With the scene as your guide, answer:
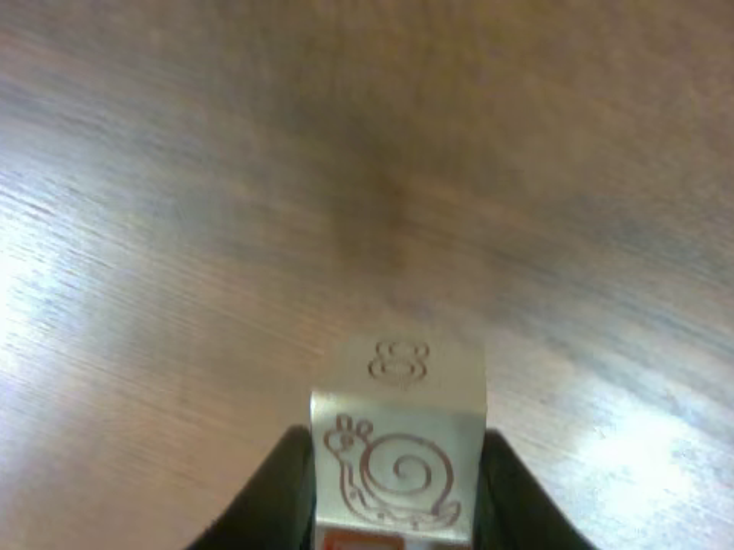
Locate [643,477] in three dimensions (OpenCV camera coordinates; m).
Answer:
(0.088, 0.064, 0.152)

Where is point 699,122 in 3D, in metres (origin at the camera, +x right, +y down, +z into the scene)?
(0.080, -0.037, 0.114)

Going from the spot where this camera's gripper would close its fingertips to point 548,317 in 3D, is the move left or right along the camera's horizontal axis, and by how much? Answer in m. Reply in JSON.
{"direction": "right", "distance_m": 0.046}

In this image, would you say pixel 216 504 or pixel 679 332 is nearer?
pixel 679 332

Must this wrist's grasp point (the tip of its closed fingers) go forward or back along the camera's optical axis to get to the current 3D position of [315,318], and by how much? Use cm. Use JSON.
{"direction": "forward", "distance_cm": 5.3}

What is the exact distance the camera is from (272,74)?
12.4 centimetres

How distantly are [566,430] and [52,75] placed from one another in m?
0.175

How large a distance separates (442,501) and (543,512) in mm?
21

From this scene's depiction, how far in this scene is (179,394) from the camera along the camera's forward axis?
0.539 ft

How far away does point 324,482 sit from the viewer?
0.082 metres

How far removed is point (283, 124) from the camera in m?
0.128

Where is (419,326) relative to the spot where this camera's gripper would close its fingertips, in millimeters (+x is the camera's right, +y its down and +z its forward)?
(11, -20, 49)

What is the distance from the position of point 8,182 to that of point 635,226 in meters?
0.173

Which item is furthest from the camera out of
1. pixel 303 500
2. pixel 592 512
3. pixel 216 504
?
pixel 216 504

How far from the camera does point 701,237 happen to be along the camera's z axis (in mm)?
123

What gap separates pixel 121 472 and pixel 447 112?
0.165m

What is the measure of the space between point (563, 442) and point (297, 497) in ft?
0.351

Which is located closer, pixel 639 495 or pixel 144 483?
pixel 639 495

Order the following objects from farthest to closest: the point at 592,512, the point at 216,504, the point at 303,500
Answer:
the point at 216,504 > the point at 592,512 > the point at 303,500

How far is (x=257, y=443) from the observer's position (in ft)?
0.550

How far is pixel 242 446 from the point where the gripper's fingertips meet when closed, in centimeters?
9.1

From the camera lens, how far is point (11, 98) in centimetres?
13.6

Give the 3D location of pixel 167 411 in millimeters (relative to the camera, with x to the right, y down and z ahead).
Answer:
(-66, 45, 168)

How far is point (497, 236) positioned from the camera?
0.430ft

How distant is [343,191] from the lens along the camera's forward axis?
132 mm

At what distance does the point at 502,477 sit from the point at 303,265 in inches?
3.37

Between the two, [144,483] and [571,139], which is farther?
[144,483]
